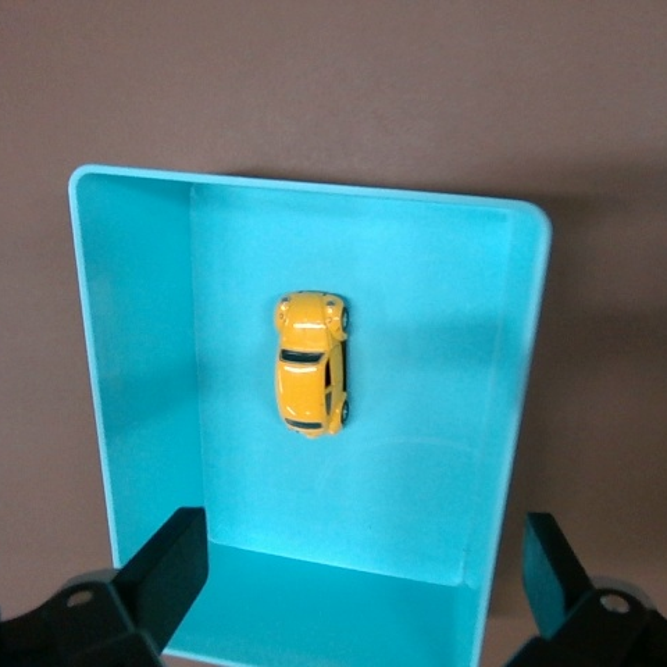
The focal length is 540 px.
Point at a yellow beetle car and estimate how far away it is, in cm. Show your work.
Location: (310, 318)
Endpoints: (311, 292), (311, 437)
Size in pixels = 437 − 292 = 145 px
Actual size ≈ 10.3 cm
Distance = focal length × actual size / size in pixels = 540 × 10.3 / 145 = 38.4 cm
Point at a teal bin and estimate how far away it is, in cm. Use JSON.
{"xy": [355, 538], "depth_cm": 44.2}
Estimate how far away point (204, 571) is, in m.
0.149
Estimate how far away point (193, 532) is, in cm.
14.2
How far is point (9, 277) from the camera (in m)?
0.415
